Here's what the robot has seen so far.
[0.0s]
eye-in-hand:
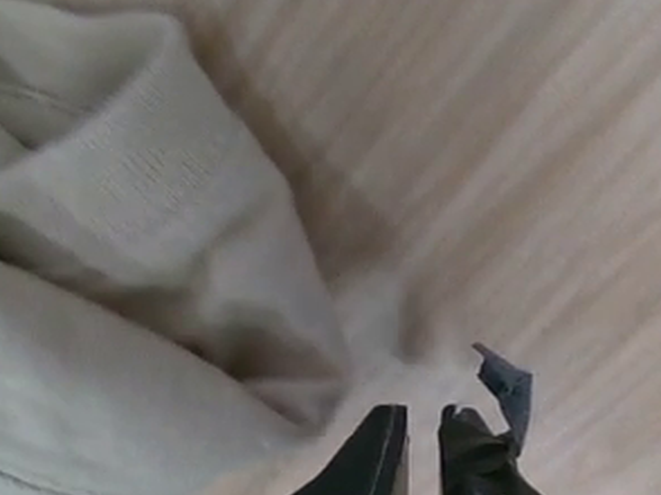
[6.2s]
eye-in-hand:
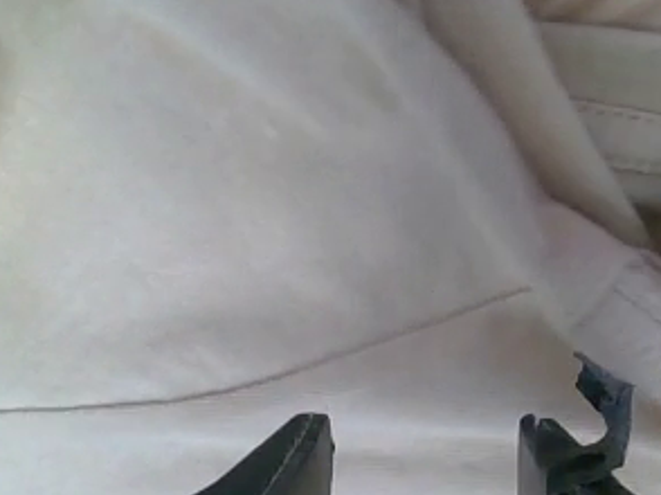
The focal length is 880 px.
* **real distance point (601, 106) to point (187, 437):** 119mm
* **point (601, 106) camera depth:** 153mm
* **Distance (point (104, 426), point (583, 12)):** 141mm
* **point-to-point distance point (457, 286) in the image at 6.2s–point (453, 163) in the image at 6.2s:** 28mm
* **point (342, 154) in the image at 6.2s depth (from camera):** 169mm
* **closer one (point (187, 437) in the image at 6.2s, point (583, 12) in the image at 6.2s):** point (583, 12) in the image at 6.2s
